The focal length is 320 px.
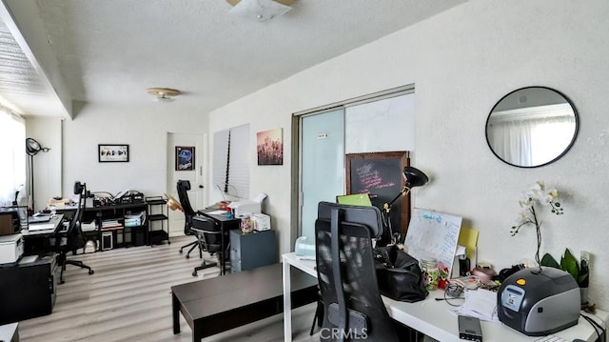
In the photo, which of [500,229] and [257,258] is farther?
[257,258]

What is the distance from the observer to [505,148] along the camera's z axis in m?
1.85

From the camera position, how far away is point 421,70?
7.60 feet

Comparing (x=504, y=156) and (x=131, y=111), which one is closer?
(x=504, y=156)

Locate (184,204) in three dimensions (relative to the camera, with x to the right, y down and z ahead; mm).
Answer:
(-1719, 476, 4566)

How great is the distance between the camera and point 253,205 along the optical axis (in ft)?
13.8

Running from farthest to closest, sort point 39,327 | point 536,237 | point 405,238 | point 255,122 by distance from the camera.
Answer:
1. point 255,122
2. point 39,327
3. point 405,238
4. point 536,237

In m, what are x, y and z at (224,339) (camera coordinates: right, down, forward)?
(-0.65, 1.35, 2.57)

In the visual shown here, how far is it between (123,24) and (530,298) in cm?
294

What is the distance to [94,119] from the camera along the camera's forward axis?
5.51 meters

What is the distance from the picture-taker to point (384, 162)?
269cm

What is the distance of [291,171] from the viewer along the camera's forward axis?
3.78 metres

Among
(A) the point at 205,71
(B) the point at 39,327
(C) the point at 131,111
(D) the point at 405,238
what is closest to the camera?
(D) the point at 405,238

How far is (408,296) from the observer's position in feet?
5.35

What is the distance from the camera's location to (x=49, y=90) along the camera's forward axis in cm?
333

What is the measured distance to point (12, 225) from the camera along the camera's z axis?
296 centimetres

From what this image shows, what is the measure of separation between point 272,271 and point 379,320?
1.86 m

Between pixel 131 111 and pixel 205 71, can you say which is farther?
pixel 131 111

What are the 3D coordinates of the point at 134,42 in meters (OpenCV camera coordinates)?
(-1.43, -1.08, 2.69)

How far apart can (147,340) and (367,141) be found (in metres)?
2.46

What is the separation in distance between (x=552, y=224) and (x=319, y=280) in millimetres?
1270

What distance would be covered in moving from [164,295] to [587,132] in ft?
12.4

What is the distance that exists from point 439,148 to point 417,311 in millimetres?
1129
